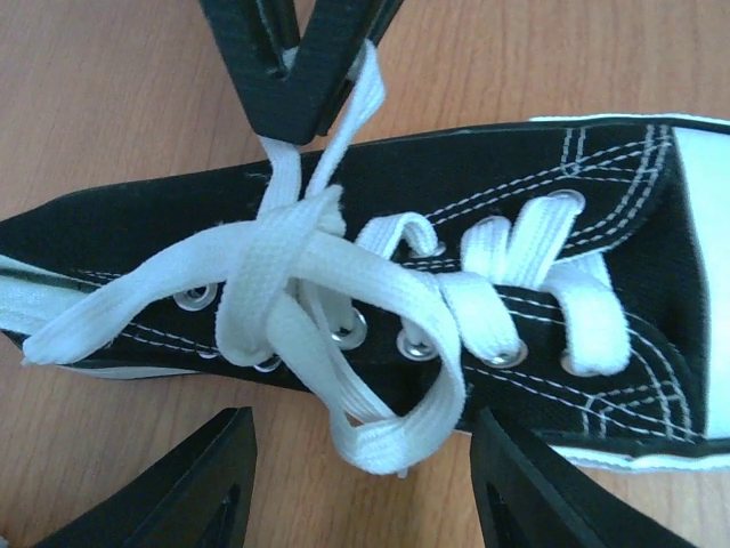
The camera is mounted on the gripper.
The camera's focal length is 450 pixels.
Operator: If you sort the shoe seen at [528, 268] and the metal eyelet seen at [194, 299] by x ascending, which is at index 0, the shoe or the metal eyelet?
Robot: the metal eyelet
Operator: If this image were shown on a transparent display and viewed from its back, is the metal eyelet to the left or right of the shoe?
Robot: right
